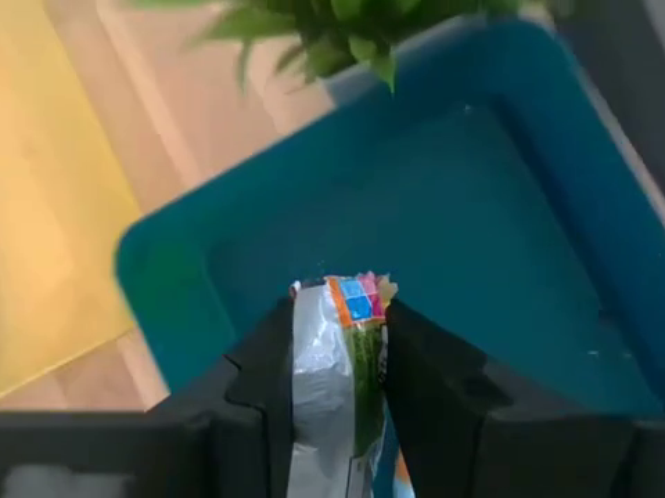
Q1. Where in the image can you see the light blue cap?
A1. I can't answer that: there isn't a light blue cap in the photo.

